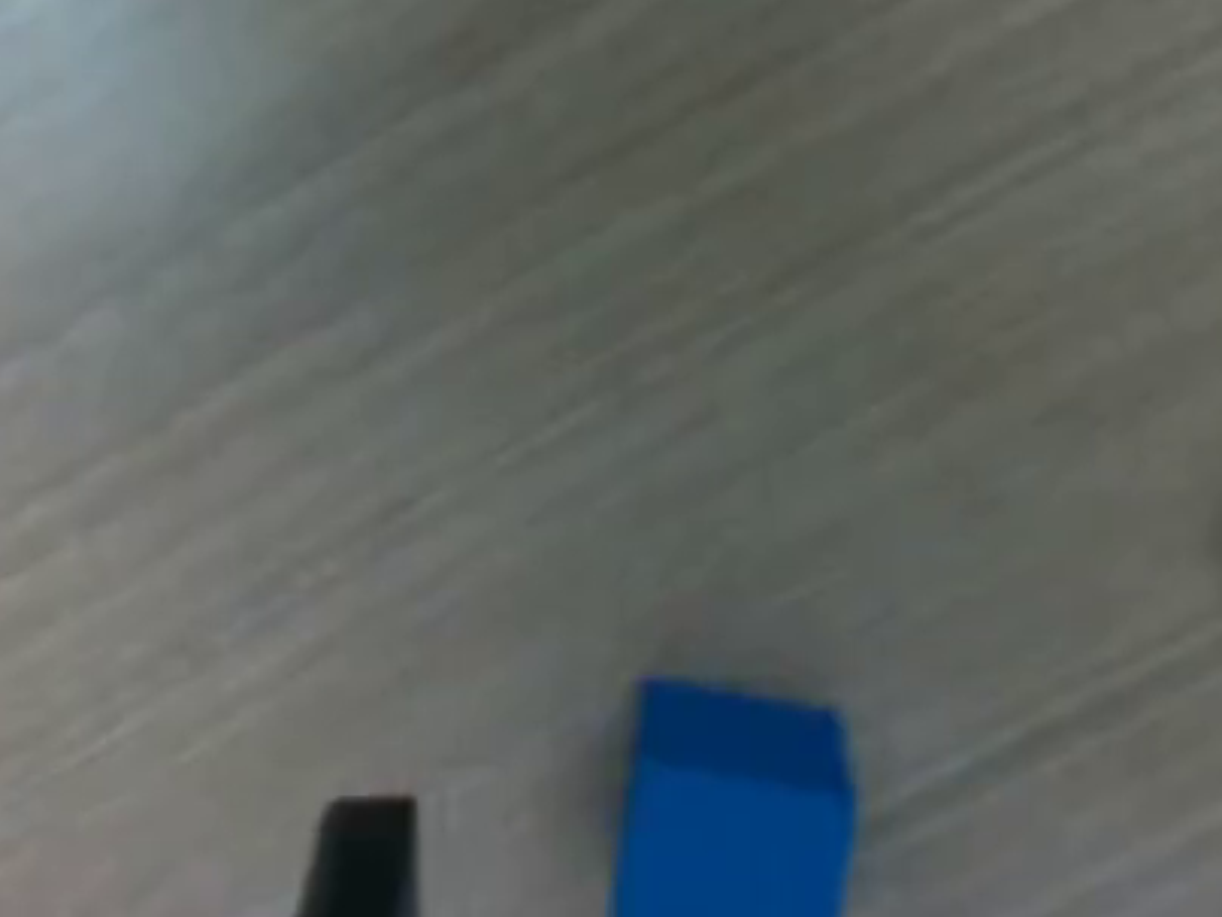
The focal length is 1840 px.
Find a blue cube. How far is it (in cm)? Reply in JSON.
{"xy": [739, 824], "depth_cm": 20.7}
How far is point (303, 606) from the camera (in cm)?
23.5
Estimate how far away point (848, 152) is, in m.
0.222
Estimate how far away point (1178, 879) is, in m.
0.231
